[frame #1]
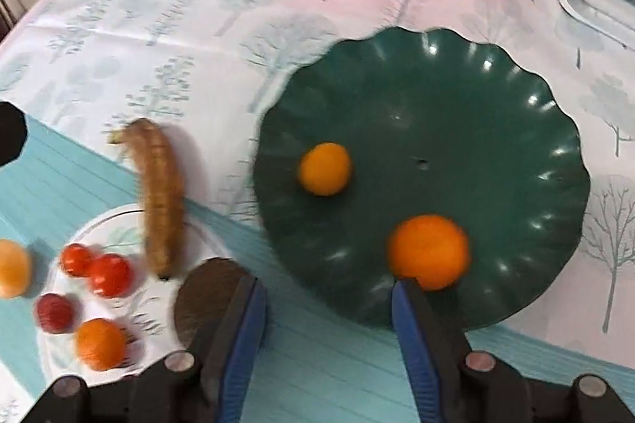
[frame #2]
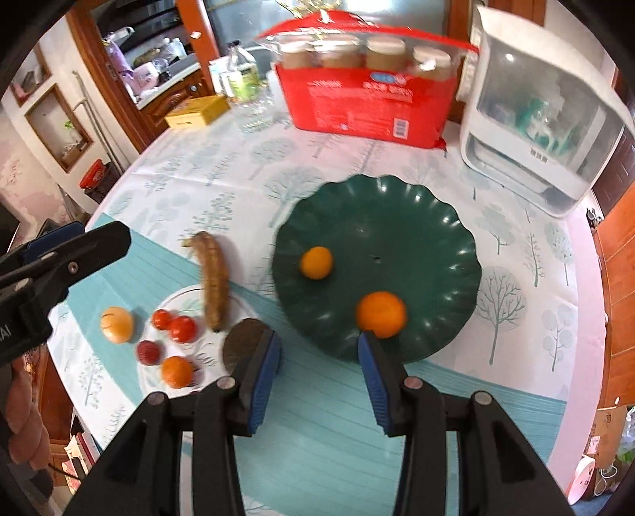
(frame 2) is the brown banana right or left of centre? left
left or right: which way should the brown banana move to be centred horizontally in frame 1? right
